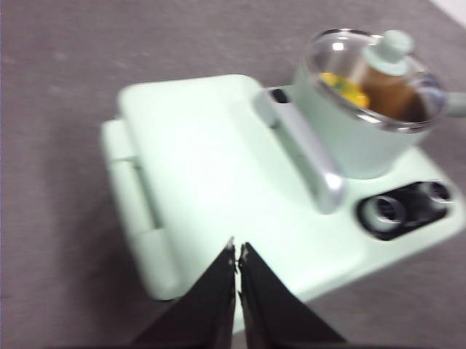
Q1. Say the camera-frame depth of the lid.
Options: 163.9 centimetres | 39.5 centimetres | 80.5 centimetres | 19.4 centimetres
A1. 39.5 centimetres

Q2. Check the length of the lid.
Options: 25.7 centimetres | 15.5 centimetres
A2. 15.5 centimetres

